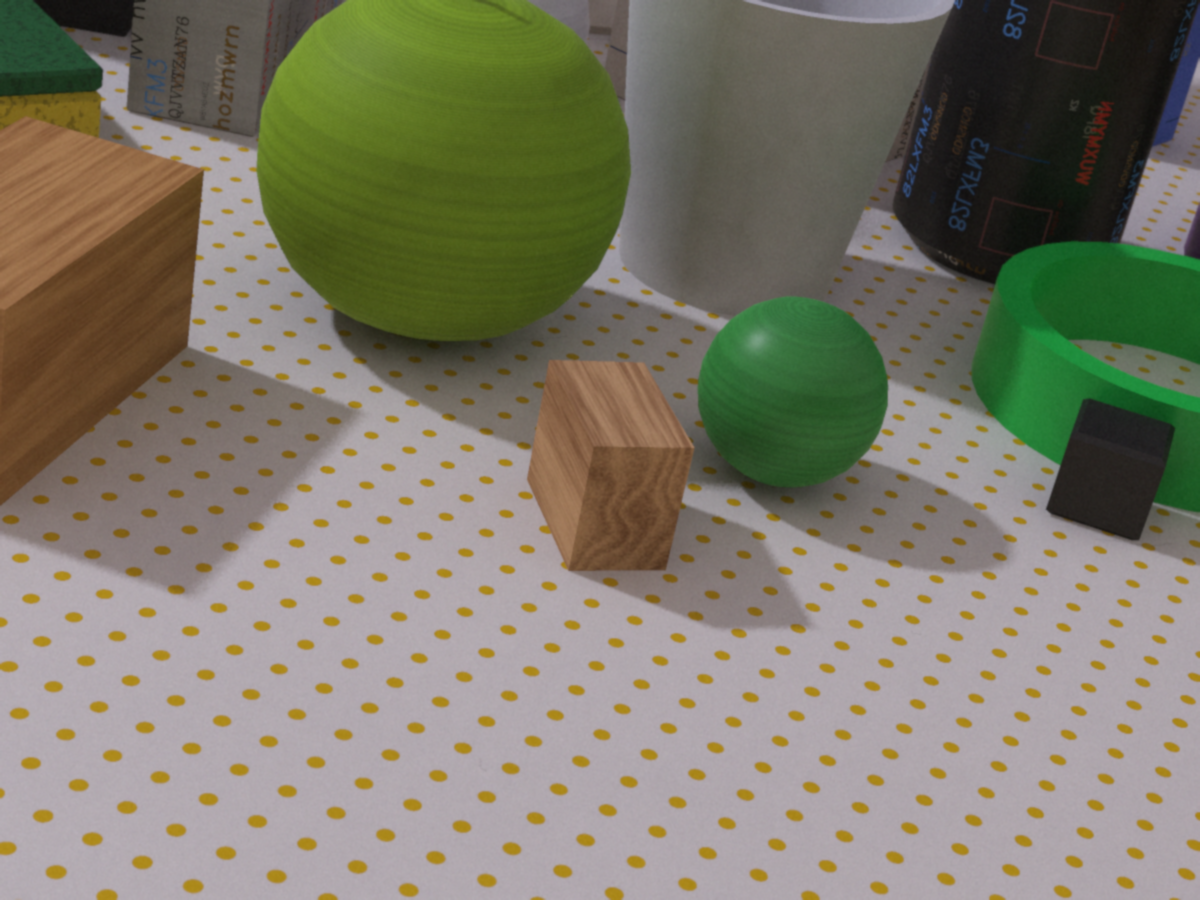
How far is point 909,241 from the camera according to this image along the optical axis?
57.9cm

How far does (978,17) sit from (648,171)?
9.8 centimetres

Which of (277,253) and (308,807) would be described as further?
(277,253)

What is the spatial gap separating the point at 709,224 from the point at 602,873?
0.692ft

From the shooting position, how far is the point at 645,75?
49.8 centimetres

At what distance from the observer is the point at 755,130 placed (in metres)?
0.49

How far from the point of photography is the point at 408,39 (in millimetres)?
435

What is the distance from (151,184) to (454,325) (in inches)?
2.78

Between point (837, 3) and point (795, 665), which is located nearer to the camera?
point (795, 665)

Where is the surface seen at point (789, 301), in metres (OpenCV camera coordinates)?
(0.039, -0.031, 0.435)

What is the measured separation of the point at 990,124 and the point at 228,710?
280 mm

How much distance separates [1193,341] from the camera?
0.54 metres

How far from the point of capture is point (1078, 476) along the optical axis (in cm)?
45.2

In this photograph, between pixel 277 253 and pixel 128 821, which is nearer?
pixel 128 821

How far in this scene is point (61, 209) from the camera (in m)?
0.41

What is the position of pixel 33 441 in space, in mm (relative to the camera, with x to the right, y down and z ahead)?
(-106, -2, 395)

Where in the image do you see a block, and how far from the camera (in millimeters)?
[608,465], 394 millimeters

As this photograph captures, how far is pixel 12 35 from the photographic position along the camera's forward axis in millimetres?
524
